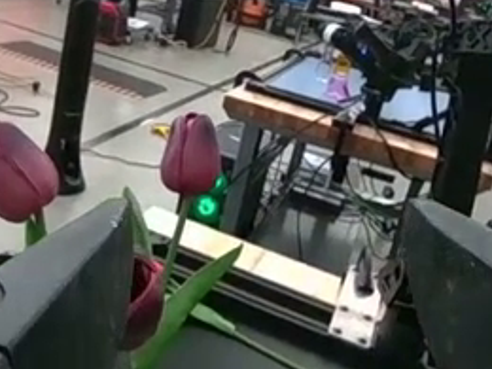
In this image, is the pink-red tulip at <192, 146> narrower than 2 centimetres?
Answer:
no
